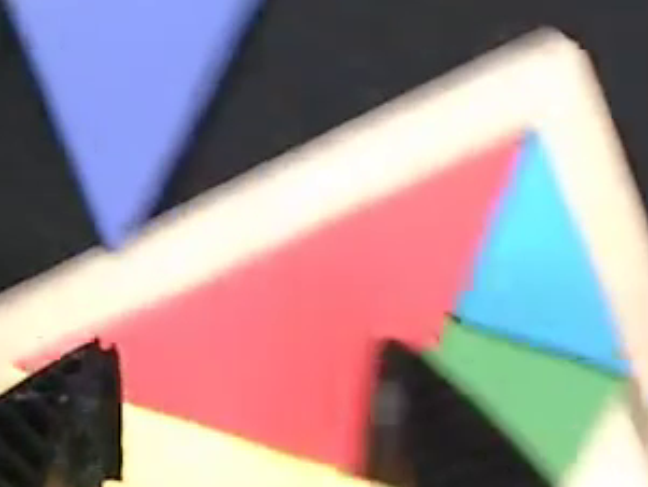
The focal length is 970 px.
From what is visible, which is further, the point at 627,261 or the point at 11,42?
the point at 627,261

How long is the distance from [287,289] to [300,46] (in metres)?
0.044

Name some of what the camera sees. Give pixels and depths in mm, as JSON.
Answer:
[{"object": "square wooden tray", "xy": [317, 171], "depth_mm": 171}, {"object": "red triangle", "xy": [306, 309], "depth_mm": 180}, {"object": "purple-blue triangle", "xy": [145, 42], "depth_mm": 155}]

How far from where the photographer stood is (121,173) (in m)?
0.164

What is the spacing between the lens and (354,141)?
17.0 cm

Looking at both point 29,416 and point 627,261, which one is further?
point 627,261

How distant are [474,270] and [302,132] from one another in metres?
0.040

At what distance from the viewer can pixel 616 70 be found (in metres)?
0.173

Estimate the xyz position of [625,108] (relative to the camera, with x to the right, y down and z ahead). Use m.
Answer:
(0.051, -0.023, 0.176)

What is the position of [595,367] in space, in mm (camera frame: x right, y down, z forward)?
(50, 23, 191)

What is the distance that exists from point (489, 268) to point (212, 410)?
0.058 metres

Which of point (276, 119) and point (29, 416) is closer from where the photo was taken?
point (29, 416)

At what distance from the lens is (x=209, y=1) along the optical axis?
0.153 metres

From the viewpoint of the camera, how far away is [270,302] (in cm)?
17.9

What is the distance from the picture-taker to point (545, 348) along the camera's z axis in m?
0.189

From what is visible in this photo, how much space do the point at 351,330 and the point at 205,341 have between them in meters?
0.027

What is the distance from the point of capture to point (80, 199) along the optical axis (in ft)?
0.559

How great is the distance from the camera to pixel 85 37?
153mm
